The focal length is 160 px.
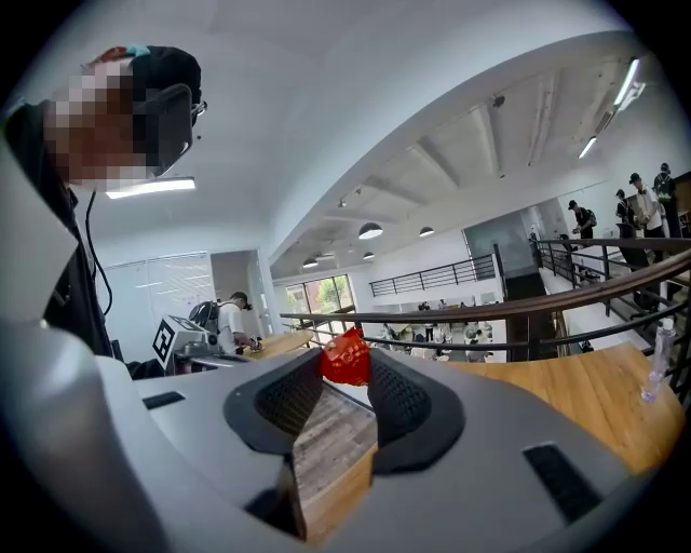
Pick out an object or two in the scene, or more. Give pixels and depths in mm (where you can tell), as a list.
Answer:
- dark railing [563,297]
- red strawberry [348,358]: 102 mm

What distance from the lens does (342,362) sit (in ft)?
0.330

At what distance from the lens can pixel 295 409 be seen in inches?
2.95

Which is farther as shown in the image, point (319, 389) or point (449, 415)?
point (319, 389)

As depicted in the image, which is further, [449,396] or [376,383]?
[376,383]

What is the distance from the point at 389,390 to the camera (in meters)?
0.081

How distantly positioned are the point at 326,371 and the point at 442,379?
7.2 centimetres

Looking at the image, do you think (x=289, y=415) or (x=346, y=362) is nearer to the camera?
(x=289, y=415)

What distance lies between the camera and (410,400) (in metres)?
0.067

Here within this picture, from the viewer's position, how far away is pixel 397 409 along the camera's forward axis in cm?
7.2

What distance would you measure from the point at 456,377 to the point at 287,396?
88 millimetres

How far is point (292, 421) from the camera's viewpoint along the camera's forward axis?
7.2cm

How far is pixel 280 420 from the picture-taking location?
0.065m

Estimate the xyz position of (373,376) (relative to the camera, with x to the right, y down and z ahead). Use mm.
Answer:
(18, 65, 97)

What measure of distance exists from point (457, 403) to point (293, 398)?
0.081 m

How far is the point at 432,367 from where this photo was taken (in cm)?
8.0

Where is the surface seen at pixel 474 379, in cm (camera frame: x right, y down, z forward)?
(6.5, 5.2, 6.1)

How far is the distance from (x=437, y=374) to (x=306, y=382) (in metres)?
0.075
